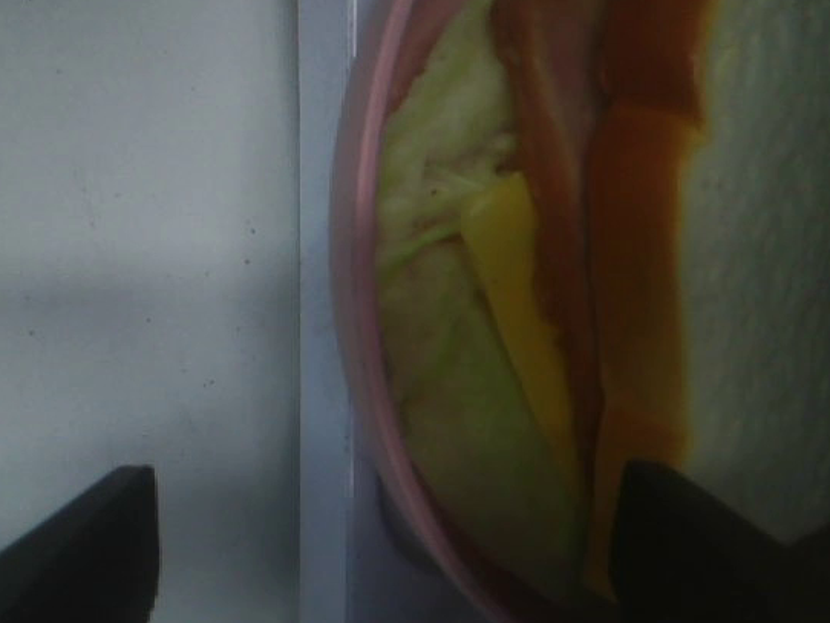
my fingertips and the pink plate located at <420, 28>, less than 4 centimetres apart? No.
